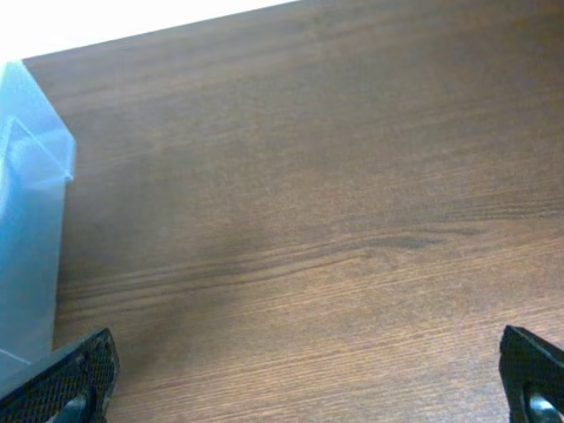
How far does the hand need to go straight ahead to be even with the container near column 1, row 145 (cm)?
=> ~23 cm
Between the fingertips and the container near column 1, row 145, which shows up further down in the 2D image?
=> the fingertips
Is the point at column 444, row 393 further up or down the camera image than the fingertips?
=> down
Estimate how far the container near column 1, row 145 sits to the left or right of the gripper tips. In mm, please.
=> left by 242 mm
